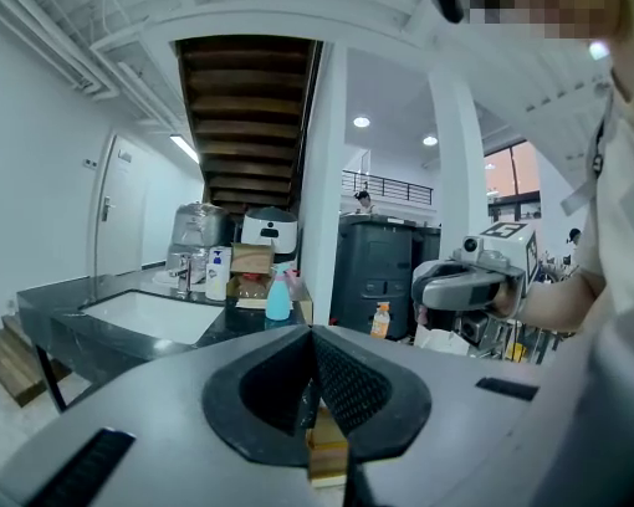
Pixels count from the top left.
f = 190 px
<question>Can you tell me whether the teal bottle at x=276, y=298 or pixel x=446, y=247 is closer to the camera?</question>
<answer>The teal bottle at x=276, y=298.</answer>
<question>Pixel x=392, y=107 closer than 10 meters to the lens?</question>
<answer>Yes.</answer>
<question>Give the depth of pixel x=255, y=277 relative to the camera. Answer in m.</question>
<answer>1.34 meters.</answer>
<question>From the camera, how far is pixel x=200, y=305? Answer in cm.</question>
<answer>63 centimeters.</answer>
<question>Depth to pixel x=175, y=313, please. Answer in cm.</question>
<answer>60 centimeters.</answer>
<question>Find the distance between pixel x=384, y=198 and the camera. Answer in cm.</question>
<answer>713 centimeters.</answer>
